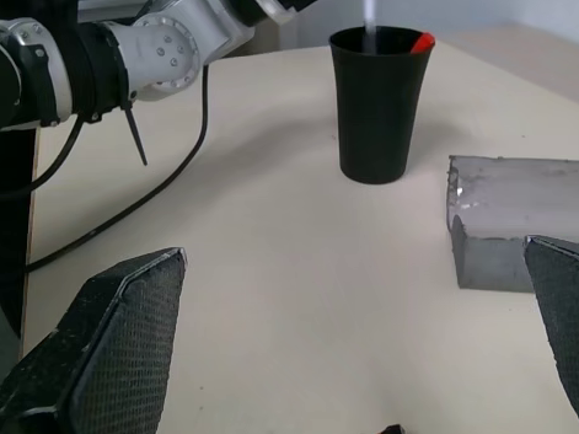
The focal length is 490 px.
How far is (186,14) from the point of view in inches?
14.23

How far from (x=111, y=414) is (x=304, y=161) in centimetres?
40.7

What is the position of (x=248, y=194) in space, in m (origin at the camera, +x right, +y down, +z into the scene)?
(-0.034, -0.019, 0.419)

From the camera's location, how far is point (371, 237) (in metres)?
0.364

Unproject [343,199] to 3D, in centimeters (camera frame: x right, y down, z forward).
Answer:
(4.6, -1.4, 41.0)

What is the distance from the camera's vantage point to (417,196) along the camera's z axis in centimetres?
40.8

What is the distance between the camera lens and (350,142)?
0.402 meters

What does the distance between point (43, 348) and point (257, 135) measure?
0.452 metres

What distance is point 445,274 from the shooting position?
32.7 centimetres

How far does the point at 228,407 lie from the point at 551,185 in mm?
282

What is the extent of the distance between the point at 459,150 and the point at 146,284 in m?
0.440

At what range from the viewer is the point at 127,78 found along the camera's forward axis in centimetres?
33.2

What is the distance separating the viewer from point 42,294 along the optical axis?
1.083ft

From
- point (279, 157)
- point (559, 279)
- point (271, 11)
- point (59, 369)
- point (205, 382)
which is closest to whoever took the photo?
point (59, 369)

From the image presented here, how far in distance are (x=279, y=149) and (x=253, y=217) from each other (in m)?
0.113

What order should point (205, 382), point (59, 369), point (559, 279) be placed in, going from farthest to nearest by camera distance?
point (205, 382), point (559, 279), point (59, 369)

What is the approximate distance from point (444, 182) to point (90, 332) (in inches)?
15.66

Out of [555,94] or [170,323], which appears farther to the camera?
[555,94]

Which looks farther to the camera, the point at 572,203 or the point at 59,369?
the point at 572,203

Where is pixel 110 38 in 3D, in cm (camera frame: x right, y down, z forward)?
(-11.7, -11.7, 32.4)

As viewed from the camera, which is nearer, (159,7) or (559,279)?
(559,279)

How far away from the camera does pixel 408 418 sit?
0.788 feet

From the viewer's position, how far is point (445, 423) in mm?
236
